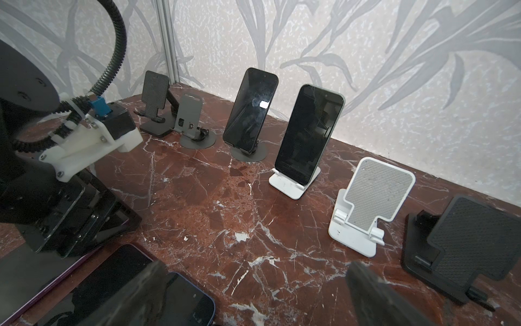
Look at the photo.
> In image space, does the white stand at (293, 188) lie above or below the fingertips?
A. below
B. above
B.
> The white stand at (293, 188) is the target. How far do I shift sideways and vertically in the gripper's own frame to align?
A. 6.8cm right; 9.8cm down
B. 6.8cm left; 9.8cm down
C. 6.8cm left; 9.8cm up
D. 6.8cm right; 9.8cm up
A.
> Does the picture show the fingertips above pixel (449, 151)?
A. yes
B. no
B.
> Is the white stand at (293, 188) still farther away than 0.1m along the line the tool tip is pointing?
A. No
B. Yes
B.
